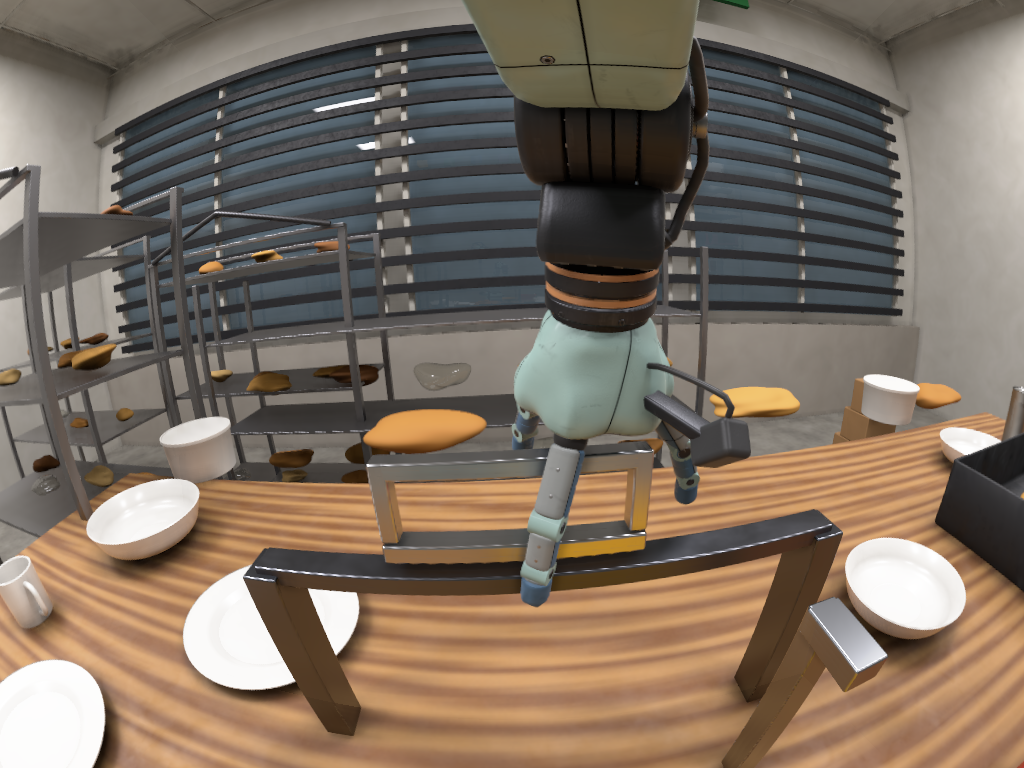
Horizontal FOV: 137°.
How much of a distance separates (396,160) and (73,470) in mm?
2899

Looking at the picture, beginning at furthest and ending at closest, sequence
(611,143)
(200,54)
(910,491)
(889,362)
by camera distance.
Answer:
(889,362) > (200,54) > (910,491) > (611,143)

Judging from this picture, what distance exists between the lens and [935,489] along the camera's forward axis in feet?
1.892

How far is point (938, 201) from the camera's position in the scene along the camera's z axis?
2.492m

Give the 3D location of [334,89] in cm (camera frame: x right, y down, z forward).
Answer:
(-132.0, -219.0, 246.5)

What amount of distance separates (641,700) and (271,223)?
3427mm

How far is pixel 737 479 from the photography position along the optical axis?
2.548 ft

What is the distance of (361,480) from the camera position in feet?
6.245

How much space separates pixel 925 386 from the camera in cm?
97.7

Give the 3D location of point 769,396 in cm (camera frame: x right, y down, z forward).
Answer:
(69.9, 3.4, 101.8)

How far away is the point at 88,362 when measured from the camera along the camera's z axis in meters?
0.737

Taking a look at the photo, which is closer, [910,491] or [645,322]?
[645,322]

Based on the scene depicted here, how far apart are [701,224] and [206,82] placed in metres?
4.305

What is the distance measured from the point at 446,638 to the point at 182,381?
3891 mm

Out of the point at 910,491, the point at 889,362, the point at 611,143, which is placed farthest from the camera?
the point at 889,362

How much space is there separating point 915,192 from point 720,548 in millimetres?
5332

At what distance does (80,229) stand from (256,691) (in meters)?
1.183

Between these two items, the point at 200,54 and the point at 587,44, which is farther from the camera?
the point at 200,54

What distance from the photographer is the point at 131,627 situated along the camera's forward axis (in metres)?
0.370

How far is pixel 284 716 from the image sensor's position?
0.311 m

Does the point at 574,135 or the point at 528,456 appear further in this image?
the point at 528,456

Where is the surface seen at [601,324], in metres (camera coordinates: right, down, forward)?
(0.042, -0.028, 0.198)

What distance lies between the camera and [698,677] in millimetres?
358
